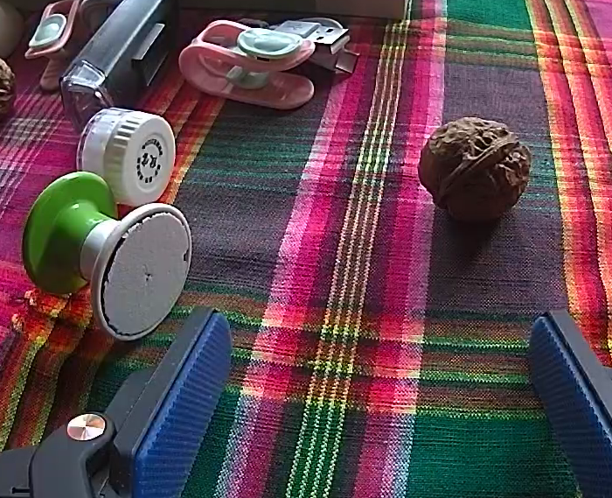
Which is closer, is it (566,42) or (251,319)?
(251,319)

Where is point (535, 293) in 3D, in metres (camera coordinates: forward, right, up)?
(0.128, 0.058, -0.012)

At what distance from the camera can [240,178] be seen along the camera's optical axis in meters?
0.160

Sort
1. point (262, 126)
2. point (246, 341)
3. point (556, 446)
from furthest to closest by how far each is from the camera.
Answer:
point (262, 126)
point (246, 341)
point (556, 446)

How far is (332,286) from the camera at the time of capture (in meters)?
0.136

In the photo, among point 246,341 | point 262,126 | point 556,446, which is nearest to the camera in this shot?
point 556,446

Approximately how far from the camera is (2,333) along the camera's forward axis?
0.444 ft

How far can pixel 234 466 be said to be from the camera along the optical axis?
0.112 metres

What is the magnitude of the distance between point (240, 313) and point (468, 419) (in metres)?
0.060

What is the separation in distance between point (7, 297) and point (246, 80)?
10.5 cm

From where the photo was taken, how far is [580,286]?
12.7 cm

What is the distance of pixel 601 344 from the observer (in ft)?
0.383

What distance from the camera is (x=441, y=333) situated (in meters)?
0.125

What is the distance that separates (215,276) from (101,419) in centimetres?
6.5

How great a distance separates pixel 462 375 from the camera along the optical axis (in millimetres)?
118

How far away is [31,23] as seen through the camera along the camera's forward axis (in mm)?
239

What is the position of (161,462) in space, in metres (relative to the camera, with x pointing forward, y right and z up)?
(0.082, -0.024, -0.035)

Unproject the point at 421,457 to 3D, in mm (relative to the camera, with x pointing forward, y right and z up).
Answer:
(108, 24, -45)

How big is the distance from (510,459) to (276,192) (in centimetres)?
9.6

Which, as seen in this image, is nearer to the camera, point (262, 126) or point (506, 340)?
point (506, 340)

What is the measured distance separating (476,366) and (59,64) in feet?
0.647

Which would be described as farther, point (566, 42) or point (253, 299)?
point (566, 42)

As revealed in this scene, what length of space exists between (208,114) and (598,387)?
0.148 m
